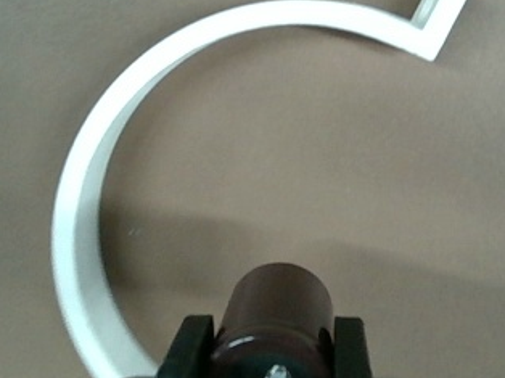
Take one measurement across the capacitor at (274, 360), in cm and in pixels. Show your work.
Actual size ≈ 2.7 cm
Opposite edges: (211, 360), (332, 360)
Size in the image = 332 - 211 = 121 px
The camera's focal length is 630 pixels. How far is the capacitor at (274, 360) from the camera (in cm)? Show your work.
Distance from the camera = focal length · actual size / size in the image = 630 · 2.7 / 121 = 14.1 cm
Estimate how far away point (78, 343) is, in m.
0.20
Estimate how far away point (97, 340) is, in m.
0.20
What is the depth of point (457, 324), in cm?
22.3
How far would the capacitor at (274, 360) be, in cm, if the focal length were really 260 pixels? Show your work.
Distance from the camera = focal length · actual size / size in the image = 260 · 2.7 / 121 = 5.8 cm
